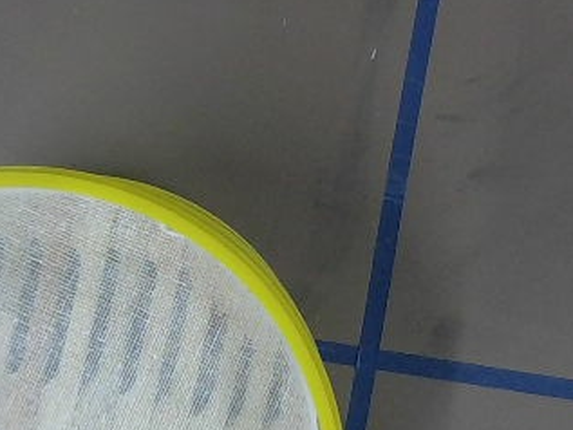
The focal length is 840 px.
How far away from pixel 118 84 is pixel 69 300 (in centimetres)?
12.2

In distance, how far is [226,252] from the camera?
0.27 metres

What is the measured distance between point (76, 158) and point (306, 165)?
10.7 cm

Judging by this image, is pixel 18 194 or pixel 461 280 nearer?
pixel 18 194

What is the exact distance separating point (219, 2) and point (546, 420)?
256 millimetres

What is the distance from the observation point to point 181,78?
1.284ft

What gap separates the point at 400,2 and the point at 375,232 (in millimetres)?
110

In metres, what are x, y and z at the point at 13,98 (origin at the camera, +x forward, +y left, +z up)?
(0.387, 0.126, 0.054)

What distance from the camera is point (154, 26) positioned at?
1.278 feet

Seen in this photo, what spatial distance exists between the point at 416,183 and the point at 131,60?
0.15 meters

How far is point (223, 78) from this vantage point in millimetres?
392

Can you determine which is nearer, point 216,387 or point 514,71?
point 216,387

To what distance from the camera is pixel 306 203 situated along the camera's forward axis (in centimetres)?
39.7

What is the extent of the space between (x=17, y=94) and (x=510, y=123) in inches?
9.18

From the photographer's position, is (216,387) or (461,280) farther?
(461,280)

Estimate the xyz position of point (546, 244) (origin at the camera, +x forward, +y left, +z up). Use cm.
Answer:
(40.5, -12.6, -1.4)

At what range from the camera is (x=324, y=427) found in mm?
294

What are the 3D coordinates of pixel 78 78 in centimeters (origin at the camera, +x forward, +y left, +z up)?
(38.8, 9.7, 6.3)

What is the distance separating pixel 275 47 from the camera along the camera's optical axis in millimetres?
393

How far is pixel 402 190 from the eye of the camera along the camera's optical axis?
400mm

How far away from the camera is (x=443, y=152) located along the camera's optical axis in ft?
1.31
